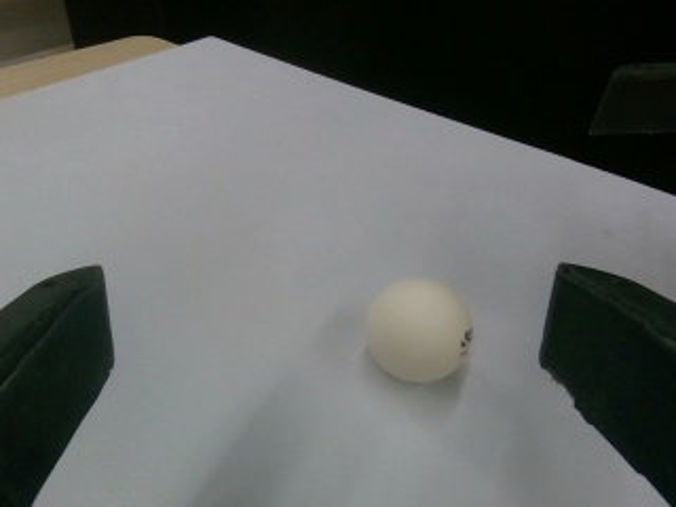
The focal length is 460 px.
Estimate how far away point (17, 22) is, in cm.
135.9
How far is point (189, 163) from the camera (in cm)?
29.1
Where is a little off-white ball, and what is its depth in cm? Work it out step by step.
Position in the image: (417, 320)
Edge pixels: (368, 330), (470, 330)
Size in the image = 470 − 368 = 102 px
True size ≈ 3.6 cm
Depth = focal length × true size ÷ size in the image = 460 × 3.6 ÷ 102 = 16.2 cm
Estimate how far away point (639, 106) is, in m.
0.167
